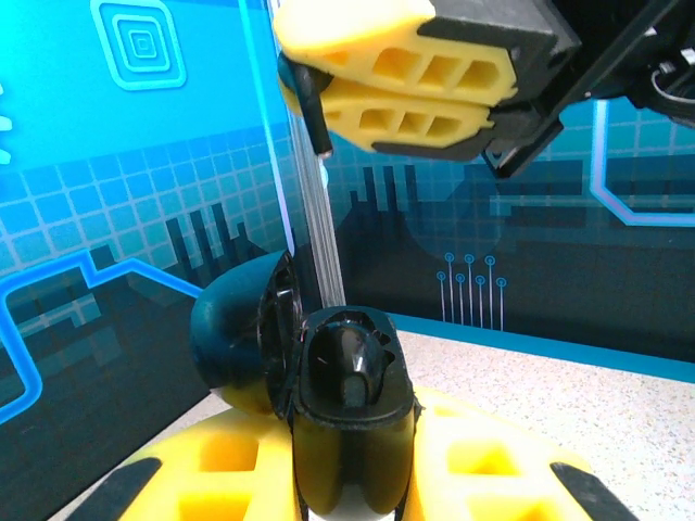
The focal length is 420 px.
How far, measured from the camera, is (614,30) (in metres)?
0.11

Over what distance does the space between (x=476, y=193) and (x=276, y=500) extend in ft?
2.27

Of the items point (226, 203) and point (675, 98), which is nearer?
point (675, 98)

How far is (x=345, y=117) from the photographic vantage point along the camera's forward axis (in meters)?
0.13

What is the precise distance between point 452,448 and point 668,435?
57.6cm

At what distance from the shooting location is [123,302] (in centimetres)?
57.6

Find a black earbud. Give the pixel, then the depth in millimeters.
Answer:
(312,109), 113 millimeters

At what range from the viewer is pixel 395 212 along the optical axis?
797mm

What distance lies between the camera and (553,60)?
4.47 inches

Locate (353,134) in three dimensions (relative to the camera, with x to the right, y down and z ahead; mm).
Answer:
(2, -40, 134)

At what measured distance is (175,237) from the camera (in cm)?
63.5

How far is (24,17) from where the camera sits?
0.47 m

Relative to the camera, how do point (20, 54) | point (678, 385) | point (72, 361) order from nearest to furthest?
point (20, 54) → point (72, 361) → point (678, 385)

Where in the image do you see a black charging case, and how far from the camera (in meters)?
(348, 402), 0.075 meters

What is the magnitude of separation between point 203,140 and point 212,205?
0.10 meters

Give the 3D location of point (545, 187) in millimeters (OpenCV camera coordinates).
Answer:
(300, -110, 636)

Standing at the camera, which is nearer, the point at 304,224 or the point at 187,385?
the point at 187,385

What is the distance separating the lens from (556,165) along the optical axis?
61.6 cm

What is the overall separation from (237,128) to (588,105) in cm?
53.3
